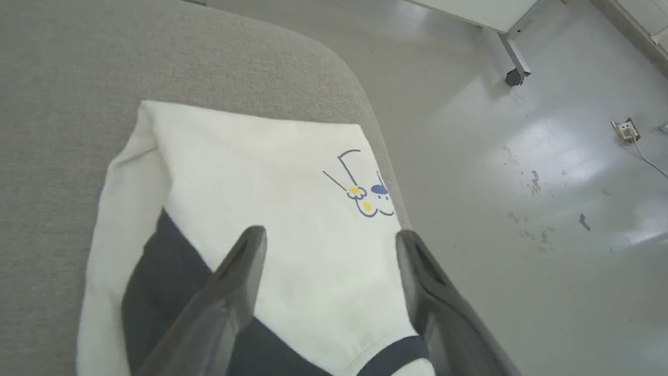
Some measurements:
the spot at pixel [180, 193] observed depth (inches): 6
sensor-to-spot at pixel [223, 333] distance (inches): 3
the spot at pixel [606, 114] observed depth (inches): 54
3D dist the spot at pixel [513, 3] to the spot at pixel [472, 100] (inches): 14
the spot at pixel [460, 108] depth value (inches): 39
